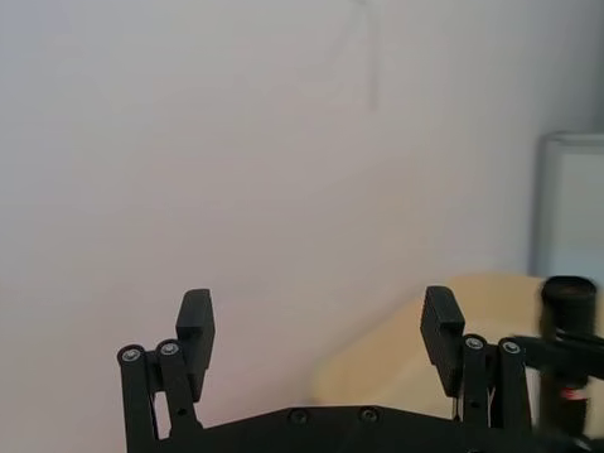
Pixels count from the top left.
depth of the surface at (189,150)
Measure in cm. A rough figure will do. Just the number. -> 40
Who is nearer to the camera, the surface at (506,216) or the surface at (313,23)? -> surface at (313,23)
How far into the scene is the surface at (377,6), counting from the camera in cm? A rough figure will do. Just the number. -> 55
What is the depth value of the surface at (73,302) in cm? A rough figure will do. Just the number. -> 34
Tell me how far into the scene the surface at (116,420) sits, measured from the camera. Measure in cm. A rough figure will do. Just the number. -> 38
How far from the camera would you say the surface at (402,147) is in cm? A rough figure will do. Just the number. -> 62
